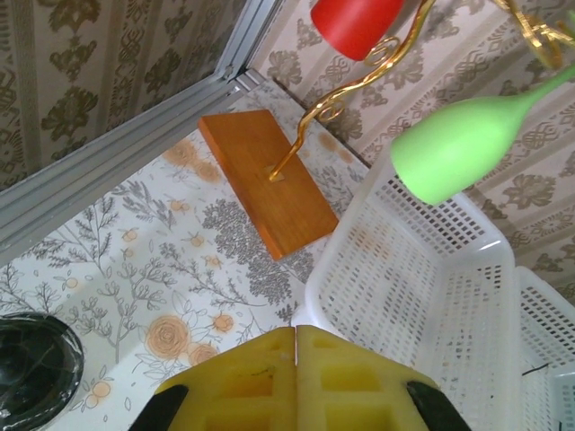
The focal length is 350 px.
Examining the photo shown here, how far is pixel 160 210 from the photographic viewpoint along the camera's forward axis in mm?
382

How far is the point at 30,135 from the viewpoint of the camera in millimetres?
333

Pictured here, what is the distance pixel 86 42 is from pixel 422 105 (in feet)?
1.475

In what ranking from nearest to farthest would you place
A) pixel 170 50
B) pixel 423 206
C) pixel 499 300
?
pixel 170 50 < pixel 499 300 < pixel 423 206

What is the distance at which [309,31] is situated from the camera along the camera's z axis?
0.544 metres

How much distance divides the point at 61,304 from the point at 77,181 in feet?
0.458

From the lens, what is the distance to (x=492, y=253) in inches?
21.01

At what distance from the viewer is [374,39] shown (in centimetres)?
38.3

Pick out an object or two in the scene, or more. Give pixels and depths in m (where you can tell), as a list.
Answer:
- gold wire rack (350, 90)
- red plastic wine glass (355, 22)
- lime-green plastic wine glass (458, 148)
- white perforated plastic basket (422, 296): 0.529 m

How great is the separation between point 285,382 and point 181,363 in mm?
295

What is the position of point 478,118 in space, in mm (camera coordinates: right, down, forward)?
(160, -83, 296)

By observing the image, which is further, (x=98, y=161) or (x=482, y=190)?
(x=482, y=190)

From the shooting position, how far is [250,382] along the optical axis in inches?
2.87

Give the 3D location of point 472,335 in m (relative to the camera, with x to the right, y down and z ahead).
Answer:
(0.238, 0.156, 0.455)

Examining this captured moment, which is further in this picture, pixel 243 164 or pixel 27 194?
pixel 243 164

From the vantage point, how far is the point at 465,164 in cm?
31.0

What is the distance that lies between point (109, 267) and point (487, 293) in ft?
1.580

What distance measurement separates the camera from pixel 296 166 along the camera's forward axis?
1.655 ft
